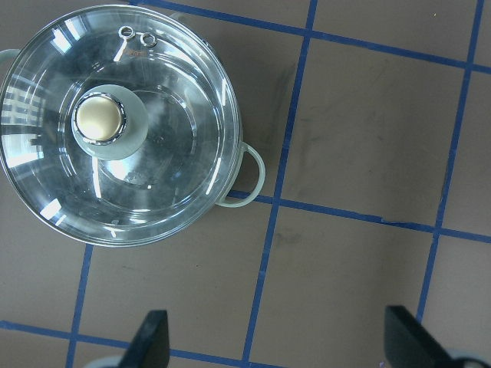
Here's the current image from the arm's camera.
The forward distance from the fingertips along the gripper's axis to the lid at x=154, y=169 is 286 millimetres.
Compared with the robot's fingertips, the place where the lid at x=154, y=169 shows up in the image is higher.
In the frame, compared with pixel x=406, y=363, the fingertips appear higher.
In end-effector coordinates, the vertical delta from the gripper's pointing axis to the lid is 50 millimetres up.
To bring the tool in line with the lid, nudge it left.
